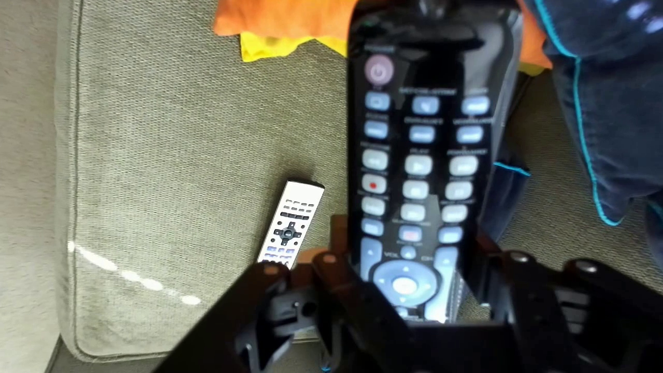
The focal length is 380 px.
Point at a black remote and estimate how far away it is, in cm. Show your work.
Position in the image: (421, 134)
Opposite edges: (348, 156), (492, 161)
Size in pixels = √((492 − 348)² + (161 − 156)²) = 144 px
Actual size ≈ 4.7 cm
Depth = focal length × actual size / size in pixels = 380 × 4.7 / 144 = 12.4 cm
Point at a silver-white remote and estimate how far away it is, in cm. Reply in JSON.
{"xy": [291, 223], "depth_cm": 49.7}
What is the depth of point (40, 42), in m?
0.719
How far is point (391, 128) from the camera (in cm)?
12.1
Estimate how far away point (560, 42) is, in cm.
23.8
